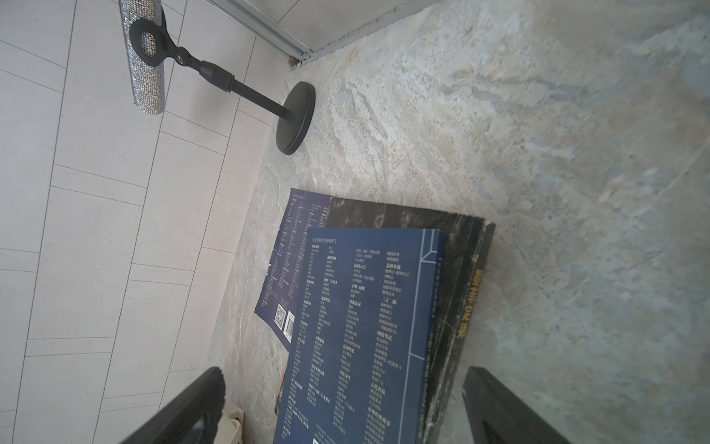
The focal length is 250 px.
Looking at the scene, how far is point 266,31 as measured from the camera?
0.48 meters

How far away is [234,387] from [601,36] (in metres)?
0.57

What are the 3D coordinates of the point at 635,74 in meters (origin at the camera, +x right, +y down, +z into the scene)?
(0.136, -0.069, 0.117)

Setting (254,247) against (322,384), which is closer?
(322,384)

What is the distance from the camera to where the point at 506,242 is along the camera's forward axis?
0.14 metres

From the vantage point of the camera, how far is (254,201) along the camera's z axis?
1.785 ft

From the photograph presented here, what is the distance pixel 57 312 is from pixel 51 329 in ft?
0.12

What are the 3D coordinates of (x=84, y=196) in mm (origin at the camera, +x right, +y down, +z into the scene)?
(-496, -63, 471)

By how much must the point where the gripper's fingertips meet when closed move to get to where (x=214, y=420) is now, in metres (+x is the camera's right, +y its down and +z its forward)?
(-0.046, 0.010, -0.010)

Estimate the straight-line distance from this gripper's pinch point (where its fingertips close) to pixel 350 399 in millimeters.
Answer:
87

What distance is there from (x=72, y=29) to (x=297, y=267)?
0.54 metres

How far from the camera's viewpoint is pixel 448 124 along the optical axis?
0.629 feet

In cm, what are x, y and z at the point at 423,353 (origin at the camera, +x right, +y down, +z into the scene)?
(4.1, 6.0, 13.2)

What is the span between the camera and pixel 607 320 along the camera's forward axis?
0.11m

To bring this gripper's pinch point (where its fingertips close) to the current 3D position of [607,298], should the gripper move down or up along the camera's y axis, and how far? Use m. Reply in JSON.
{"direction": "up", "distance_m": 0.023}

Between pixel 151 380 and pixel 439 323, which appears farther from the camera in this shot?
pixel 151 380

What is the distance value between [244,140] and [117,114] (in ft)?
0.73

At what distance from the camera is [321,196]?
0.992ft

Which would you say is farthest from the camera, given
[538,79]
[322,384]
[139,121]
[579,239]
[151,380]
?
[151,380]

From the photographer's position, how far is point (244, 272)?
51.3cm

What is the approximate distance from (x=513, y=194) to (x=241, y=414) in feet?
1.48

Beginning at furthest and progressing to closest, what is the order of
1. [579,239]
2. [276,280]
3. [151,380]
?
[151,380] > [276,280] > [579,239]

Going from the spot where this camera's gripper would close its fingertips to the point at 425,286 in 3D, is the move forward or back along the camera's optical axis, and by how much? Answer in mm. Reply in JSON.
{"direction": "forward", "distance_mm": 42}

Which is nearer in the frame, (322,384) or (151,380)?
(322,384)

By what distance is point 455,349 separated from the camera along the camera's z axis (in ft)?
0.45

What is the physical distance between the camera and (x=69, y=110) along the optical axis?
434mm

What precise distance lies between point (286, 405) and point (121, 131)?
55.7cm
